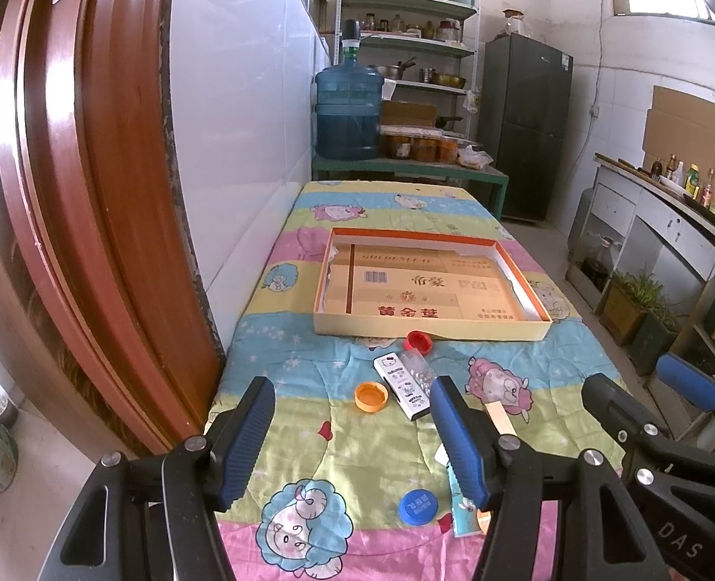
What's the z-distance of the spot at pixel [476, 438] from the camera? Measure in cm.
7.7 cm
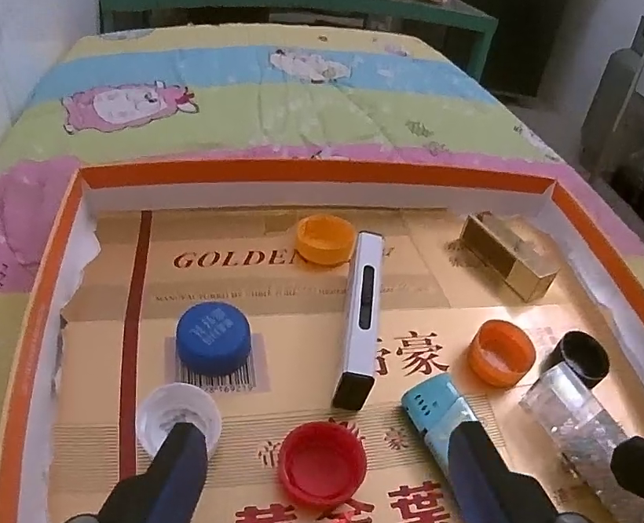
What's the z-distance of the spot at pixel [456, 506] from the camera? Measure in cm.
15.6 cm
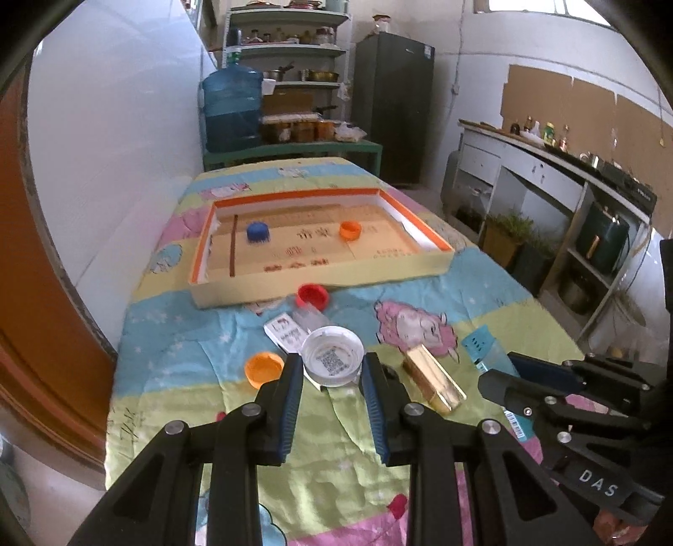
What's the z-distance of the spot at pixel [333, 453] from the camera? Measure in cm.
14.7 cm
